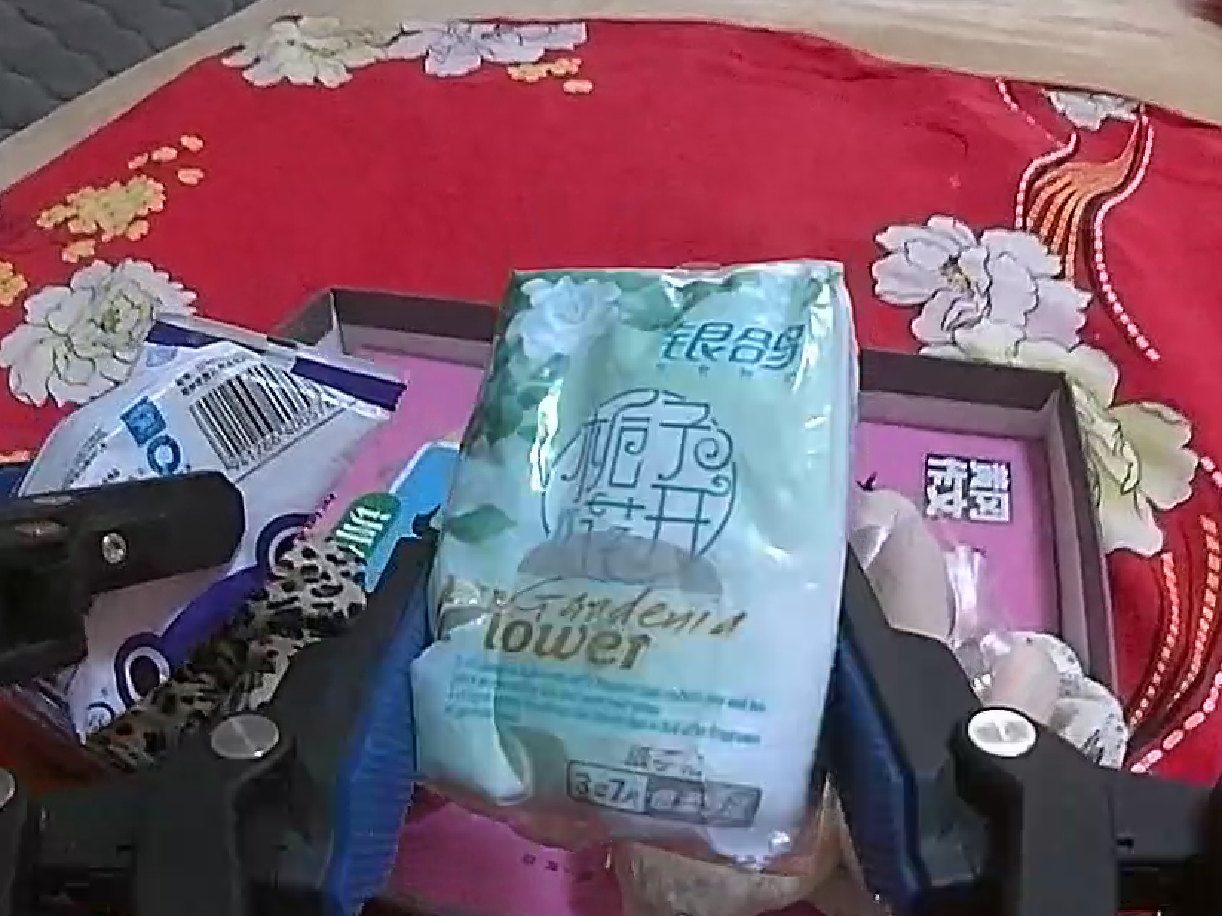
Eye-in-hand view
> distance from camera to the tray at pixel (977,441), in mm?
about 319 mm
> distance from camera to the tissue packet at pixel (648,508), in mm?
about 105 mm
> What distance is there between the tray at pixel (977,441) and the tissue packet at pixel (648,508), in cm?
about 25.0 cm
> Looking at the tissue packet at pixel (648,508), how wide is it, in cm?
about 4.9 cm
